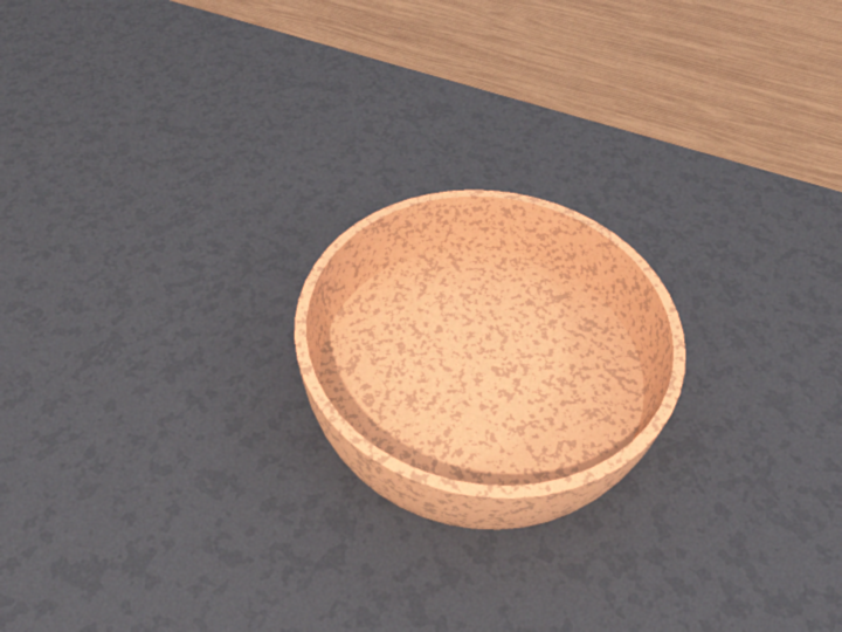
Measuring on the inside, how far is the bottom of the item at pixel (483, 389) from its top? 0.03 m
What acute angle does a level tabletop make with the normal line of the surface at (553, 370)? 90 deg
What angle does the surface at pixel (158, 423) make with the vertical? 90 deg
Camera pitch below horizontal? 51 deg
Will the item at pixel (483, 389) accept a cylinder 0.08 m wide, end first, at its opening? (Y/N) Y
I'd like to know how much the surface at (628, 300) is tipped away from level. 85 deg
